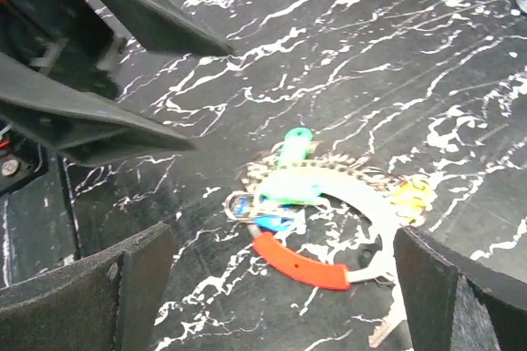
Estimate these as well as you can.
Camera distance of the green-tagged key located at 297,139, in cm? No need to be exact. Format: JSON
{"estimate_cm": 34}
